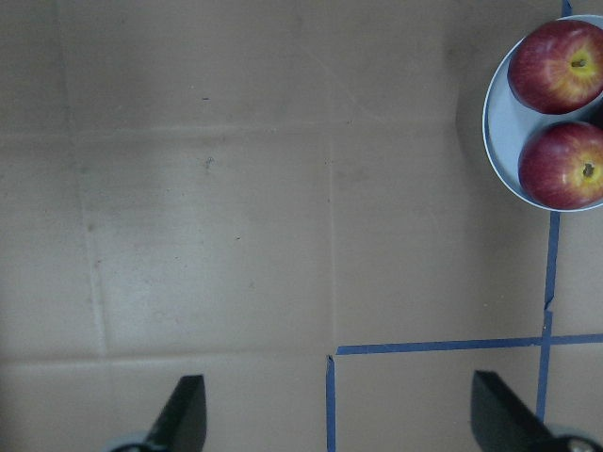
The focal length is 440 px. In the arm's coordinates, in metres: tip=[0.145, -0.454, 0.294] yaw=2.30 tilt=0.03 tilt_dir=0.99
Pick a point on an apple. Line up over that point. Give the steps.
Apple: at (556, 66)
Going straight down, the gripper lands at: (314, 248)
Gap right in the image ~ 0.200 m
Gap up in the image ~ 0.162 m
Image right, in the arm's axes = (cos(yaw), sin(yaw)) = (cos(2.30), sin(2.30)) = (-0.666, 0.746)
Image up, in the arm's axes = (-sin(yaw), cos(yaw)) = (-0.746, -0.666)
Move = gap right * image right + gap up * image up = 0.200 * (-0.666, 0.746) + 0.162 * (-0.746, -0.666) = (-0.254, 0.041) m
Target = tip + move = (0.145, -0.454) + (-0.254, 0.041) = (-0.109, -0.413) m
Distance to move = sqrt((-0.254)**2 + 0.041**2) = 0.257 m
Lined up before moving (within 0.02 m)? 0.257 >= 0.02, so no
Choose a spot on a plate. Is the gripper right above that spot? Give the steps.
Plate: at (507, 121)
Going straight down, the gripper lands at: (314, 248)
Gap right in the image ~ 0.191 m
Gap up in the image ~ 0.125 m
Image right, in the arm's axes = (cos(yaw), sin(yaw)) = (cos(2.30), sin(2.30)) = (-0.666, 0.746)
Image up, in the arm's axes = (-sin(yaw), cos(yaw)) = (-0.746, -0.666)
Move = gap right * image right + gap up * image up = 0.191 * (-0.666, 0.746) + 0.125 * (-0.746, -0.666) = (-0.220, 0.059) m
Target = tip + move = (0.145, -0.454) + (-0.220, 0.059) = (-0.075, -0.395) m
Distance to move = sqrt((-0.220)**2 + 0.059**2) = 0.228 m
Lined up (within 0.02 m)? 0.228 >= 0.02, so no
